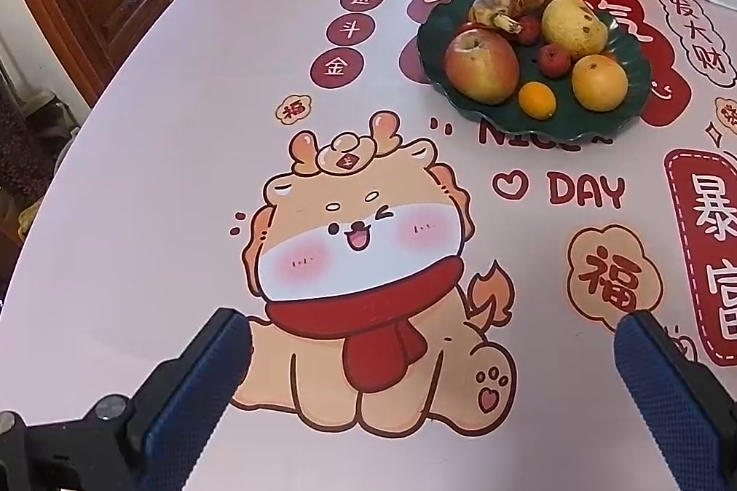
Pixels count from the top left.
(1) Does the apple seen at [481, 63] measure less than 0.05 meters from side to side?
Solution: no
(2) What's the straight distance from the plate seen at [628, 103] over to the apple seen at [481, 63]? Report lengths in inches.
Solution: 5.9 inches
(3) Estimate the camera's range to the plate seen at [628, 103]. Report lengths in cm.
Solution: 39.0 centimeters
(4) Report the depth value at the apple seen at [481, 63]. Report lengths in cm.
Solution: 36.3 centimeters
